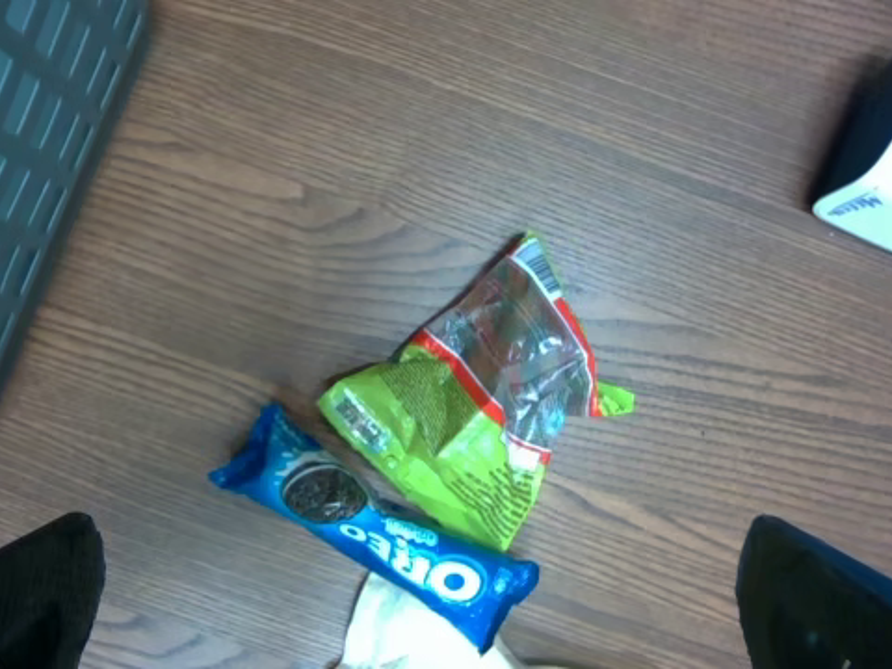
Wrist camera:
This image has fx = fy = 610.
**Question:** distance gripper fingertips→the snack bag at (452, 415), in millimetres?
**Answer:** Roughly 252 millimetres.

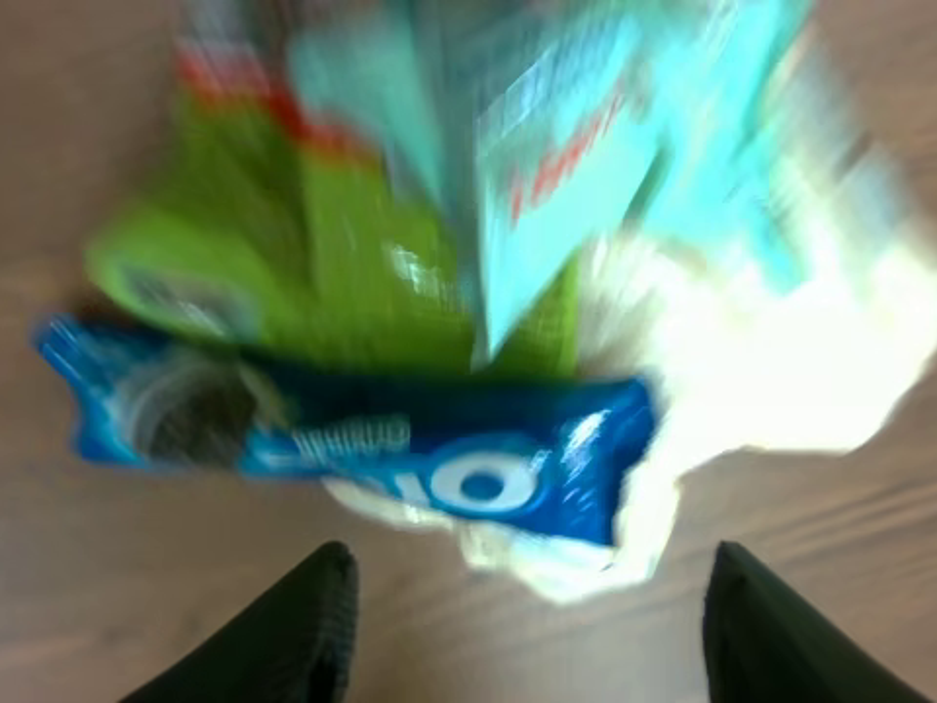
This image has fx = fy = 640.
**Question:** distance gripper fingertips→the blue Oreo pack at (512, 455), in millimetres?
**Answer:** Roughly 74 millimetres.

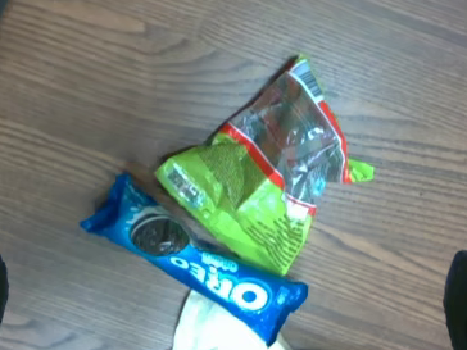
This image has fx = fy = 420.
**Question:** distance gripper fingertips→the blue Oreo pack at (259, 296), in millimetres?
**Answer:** Roughly 270 millimetres.

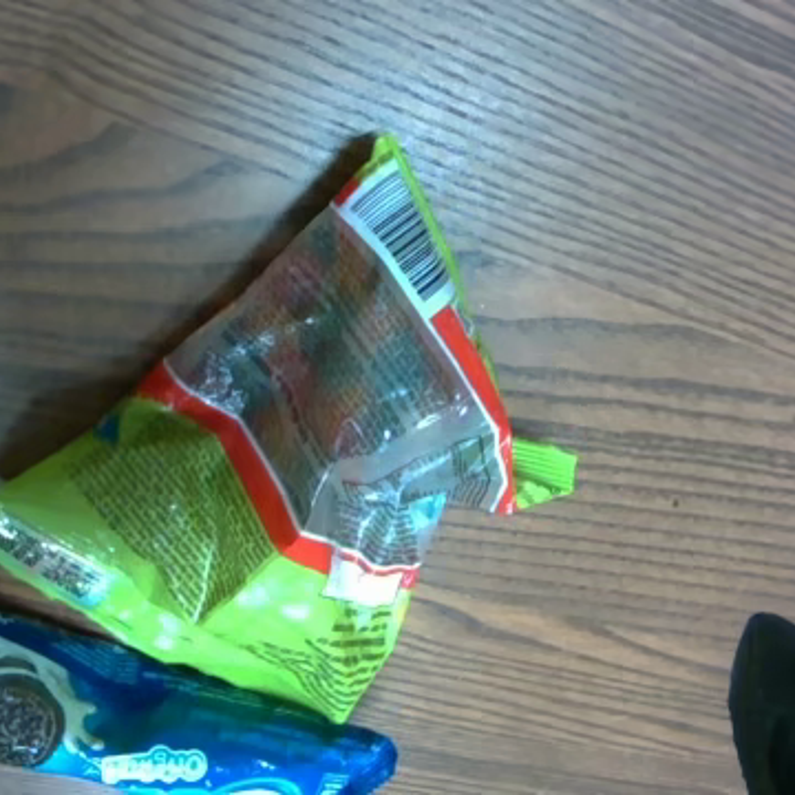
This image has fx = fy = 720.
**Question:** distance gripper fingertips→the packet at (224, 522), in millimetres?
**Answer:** Roughly 111 millimetres.

